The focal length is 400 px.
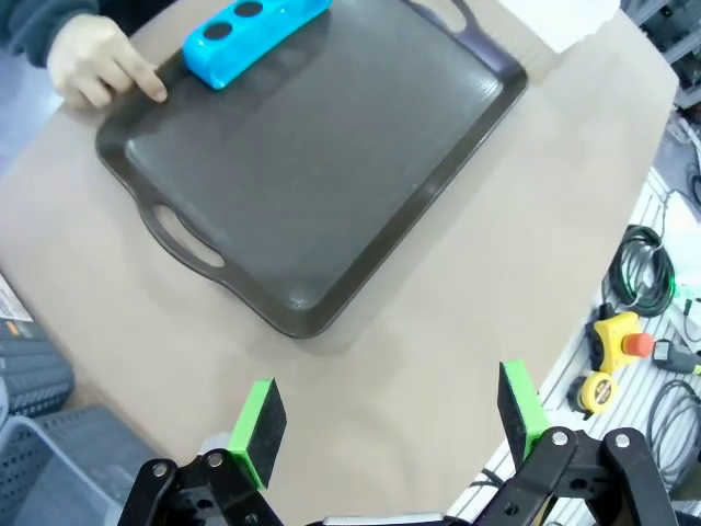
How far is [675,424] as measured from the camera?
0.568m

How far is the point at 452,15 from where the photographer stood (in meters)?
0.406

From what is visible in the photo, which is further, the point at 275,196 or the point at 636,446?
the point at 275,196

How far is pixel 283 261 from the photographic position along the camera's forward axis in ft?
1.148

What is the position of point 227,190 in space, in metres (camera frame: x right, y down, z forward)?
(-0.115, -0.072, 0.347)

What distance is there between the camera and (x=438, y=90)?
39.4 centimetres

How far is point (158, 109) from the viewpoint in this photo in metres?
0.343

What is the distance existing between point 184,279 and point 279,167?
135mm

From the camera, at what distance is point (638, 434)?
78 millimetres

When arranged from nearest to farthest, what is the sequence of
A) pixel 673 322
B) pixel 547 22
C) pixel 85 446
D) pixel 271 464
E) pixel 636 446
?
pixel 636 446 → pixel 271 464 → pixel 85 446 → pixel 547 22 → pixel 673 322

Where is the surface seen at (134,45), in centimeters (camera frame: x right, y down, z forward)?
(-24.4, -24.9, 34.5)

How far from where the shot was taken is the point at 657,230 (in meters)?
0.598

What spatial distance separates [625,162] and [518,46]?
21.3 centimetres

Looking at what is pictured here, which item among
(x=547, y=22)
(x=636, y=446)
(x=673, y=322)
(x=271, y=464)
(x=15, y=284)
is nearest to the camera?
(x=636, y=446)

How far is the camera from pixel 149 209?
1.026 feet

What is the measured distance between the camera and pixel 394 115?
38.1cm

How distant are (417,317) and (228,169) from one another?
0.737 feet

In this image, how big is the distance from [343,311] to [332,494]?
17.7 centimetres

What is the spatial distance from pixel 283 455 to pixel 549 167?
1.370 feet

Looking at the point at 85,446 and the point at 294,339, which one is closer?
the point at 85,446

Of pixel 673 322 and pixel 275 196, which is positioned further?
pixel 673 322

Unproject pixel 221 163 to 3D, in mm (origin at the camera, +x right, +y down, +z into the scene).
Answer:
(-123, -98, 349)

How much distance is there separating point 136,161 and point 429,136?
294 millimetres
